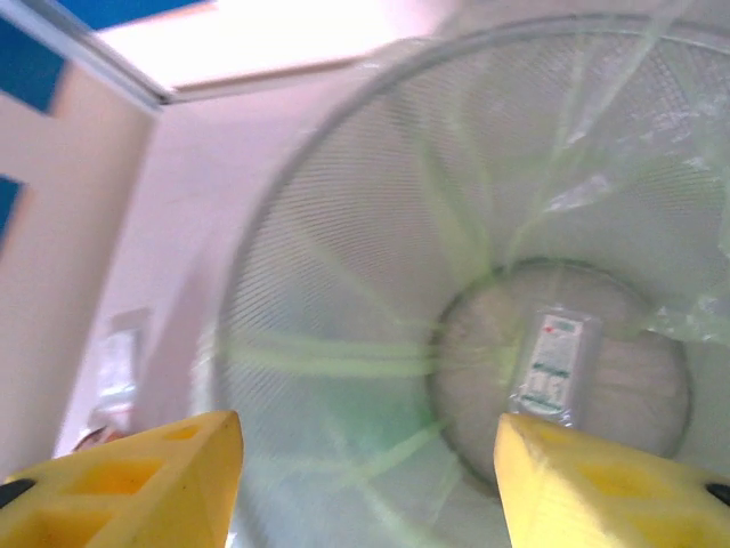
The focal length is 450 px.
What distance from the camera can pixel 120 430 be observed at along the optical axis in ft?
1.994

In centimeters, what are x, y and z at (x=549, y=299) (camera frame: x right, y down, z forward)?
(17.4, 2.4, 41.6)

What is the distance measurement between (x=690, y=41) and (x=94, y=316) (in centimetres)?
83.6

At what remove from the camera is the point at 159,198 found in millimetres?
711

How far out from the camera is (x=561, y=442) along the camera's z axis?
0.252 ft

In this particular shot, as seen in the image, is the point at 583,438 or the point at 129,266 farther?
the point at 129,266

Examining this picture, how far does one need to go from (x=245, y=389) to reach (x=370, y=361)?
0.127m

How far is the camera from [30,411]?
678 mm

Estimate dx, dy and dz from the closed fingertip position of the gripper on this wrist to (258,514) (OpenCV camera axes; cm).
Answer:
(-4.4, 6.5, 8.8)

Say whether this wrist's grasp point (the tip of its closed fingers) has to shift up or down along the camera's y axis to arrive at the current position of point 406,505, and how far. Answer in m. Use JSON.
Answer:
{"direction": "down", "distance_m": 0.109}

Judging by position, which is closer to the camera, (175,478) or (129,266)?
(175,478)

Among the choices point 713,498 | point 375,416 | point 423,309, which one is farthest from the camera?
point 423,309

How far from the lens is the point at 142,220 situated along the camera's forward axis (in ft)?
2.344

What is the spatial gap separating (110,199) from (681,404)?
83.2 centimetres

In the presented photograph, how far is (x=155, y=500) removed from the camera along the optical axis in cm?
5.9

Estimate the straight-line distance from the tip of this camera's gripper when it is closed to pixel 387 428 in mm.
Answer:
245

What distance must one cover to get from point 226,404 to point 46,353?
0.655m

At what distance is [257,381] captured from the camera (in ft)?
0.733

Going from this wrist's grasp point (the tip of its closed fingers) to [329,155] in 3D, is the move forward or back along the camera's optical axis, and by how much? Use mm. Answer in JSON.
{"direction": "forward", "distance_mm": 131}

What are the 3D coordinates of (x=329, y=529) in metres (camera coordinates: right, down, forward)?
(-0.015, 0.117, 0.204)

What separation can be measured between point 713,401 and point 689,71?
0.942ft

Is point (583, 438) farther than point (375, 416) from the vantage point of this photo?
No

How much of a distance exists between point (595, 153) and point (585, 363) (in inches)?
7.27

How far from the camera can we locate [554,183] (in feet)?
0.856

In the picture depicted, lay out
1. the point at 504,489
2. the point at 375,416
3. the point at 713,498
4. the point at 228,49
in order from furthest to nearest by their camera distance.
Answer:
the point at 228,49
the point at 375,416
the point at 504,489
the point at 713,498

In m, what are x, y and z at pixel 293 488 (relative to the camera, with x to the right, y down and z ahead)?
(-0.031, 0.097, 0.203)

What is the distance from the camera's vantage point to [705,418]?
1.115 ft
